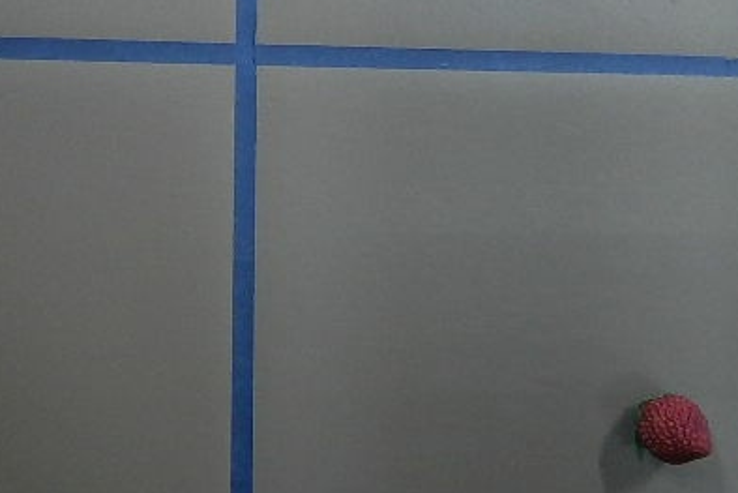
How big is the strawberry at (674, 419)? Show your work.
Physical span: about 3.0 cm
Endpoints: (674, 394), (674, 463)
Apparent span = 463 - 394 = 69 px
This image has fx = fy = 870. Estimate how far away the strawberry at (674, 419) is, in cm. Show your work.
Depth = focal length * physical span / apparent span = 870 * 3.0 / 69 = 37.8 cm
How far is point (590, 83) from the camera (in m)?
0.416
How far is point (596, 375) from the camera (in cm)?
41.3
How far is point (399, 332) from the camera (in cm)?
40.4
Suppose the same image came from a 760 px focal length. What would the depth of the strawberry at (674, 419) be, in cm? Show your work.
Depth = focal length * physical span / apparent span = 760 * 3.0 / 69 = 33.0 cm
